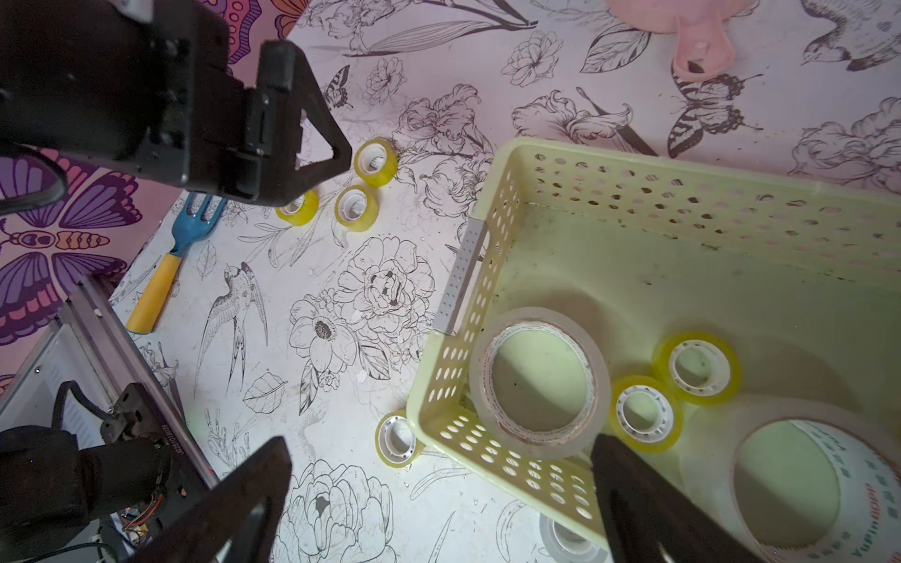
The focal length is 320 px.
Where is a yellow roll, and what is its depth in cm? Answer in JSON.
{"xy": [377, 157], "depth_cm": 37.3}
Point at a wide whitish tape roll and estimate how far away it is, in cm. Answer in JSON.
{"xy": [542, 442], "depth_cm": 21.5}
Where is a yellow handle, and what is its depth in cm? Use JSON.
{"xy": [142, 321], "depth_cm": 40.5}
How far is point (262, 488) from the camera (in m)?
0.08
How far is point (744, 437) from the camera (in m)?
0.19
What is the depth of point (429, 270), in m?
0.32
